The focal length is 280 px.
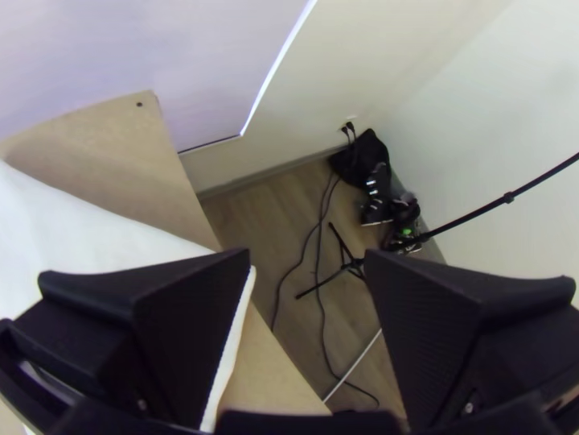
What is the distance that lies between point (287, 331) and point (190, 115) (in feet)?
3.026

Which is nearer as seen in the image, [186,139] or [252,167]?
[186,139]

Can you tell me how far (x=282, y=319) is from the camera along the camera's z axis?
111.9cm

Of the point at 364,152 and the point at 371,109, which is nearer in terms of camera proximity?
the point at 371,109

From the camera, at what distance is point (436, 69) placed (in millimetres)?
996

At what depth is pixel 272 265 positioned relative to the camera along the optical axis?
46.57 inches

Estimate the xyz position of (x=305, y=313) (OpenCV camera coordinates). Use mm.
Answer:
(67, 425, 1165)

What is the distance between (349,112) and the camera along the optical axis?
1.017m

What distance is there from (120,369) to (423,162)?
1552 mm

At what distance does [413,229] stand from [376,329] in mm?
599

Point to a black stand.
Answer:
(549,172)

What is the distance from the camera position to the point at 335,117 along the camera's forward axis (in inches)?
39.16

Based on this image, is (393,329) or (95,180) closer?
(393,329)

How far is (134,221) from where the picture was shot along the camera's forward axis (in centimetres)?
21.7

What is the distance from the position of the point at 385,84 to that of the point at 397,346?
1.056 metres

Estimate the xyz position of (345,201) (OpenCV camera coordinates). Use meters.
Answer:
(0.299, -0.082, 1.460)

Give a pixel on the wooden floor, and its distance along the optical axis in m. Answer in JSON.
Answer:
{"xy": [268, 218], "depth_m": 1.245}

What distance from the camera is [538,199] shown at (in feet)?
3.027

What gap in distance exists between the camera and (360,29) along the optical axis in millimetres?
530
